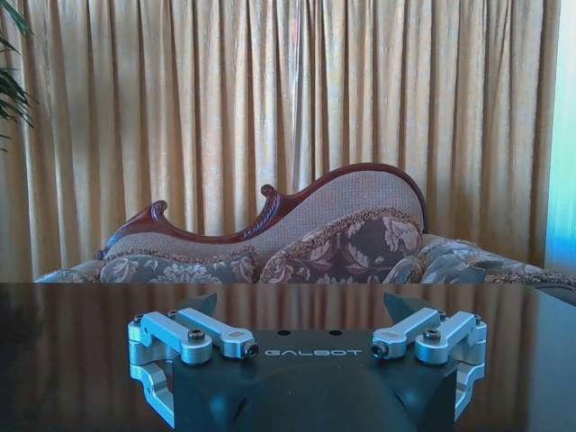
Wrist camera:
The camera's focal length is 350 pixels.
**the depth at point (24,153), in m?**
2.305 m

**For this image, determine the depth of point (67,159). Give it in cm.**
231.4 cm

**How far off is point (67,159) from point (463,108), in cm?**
263.4 cm

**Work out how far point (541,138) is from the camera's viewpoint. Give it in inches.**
88.2 in

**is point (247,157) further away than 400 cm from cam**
no

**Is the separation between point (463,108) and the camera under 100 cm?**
no

